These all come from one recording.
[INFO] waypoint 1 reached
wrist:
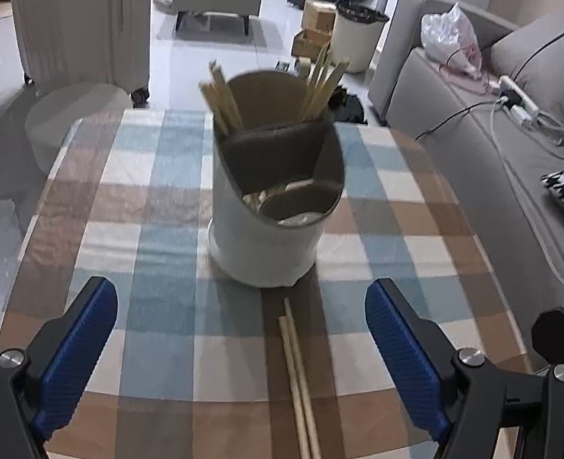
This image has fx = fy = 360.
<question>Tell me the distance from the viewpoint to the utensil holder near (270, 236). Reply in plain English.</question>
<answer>That's 0.292 m.</answer>
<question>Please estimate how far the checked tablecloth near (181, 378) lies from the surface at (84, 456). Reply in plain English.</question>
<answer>About 0.112 m.</answer>
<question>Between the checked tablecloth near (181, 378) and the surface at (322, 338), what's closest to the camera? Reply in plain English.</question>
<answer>Going with the checked tablecloth near (181, 378).</answer>
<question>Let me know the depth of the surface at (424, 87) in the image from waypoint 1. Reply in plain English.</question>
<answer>The depth is 0.953 m.</answer>
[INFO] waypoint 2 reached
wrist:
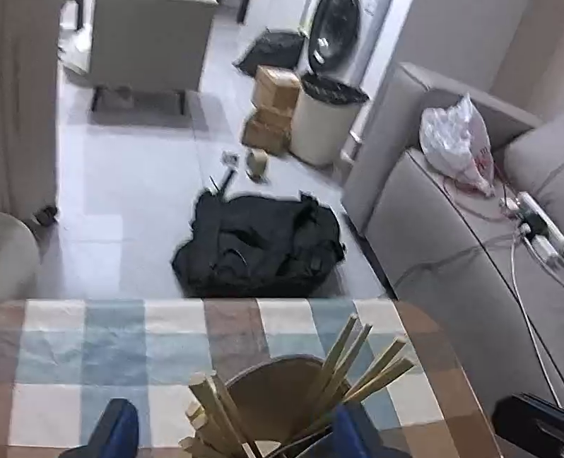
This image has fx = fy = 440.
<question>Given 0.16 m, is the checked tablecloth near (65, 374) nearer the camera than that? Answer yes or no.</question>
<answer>No</answer>
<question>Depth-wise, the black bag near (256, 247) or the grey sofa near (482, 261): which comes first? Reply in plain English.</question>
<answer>I'd say the grey sofa.</answer>
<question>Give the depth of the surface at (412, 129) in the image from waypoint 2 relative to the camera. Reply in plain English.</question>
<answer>That's 1.043 m.</answer>
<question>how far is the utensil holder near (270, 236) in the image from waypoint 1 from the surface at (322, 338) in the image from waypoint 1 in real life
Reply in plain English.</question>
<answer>That's roughly 0.122 m.</answer>
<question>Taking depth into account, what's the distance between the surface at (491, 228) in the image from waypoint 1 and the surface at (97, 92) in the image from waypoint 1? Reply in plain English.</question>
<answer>approx 0.991 m</answer>
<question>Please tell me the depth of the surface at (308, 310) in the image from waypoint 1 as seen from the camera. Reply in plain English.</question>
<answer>Estimated at 0.360 m.</answer>
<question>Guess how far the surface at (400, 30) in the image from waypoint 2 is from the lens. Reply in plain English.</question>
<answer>Close to 1.444 m.</answer>
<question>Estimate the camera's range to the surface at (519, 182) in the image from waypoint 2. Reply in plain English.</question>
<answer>Maybe 1.028 m.</answer>
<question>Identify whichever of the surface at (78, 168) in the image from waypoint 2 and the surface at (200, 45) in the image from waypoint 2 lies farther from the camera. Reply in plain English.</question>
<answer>Probably the surface at (200, 45) in the image from waypoint 2.</answer>
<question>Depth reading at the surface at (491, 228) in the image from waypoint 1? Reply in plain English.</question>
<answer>Around 0.704 m.</answer>
